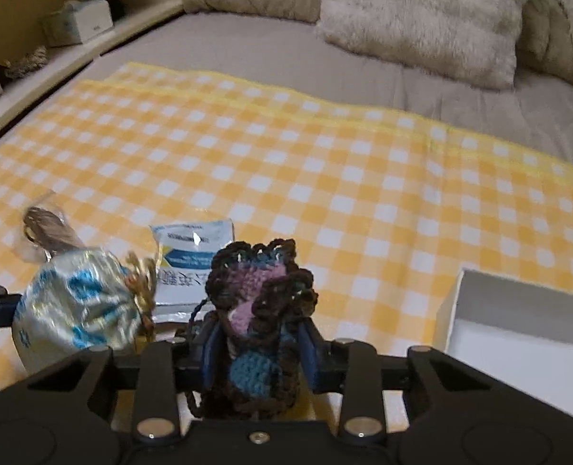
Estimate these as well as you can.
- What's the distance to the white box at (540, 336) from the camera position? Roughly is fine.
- 199 millimetres
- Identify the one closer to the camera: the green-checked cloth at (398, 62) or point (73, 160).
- I can't find the green-checked cloth in this picture.
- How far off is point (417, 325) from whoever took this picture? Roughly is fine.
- 226 millimetres
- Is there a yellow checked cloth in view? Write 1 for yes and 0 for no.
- 1
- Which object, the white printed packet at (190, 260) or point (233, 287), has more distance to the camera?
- The white printed packet at (190, 260)
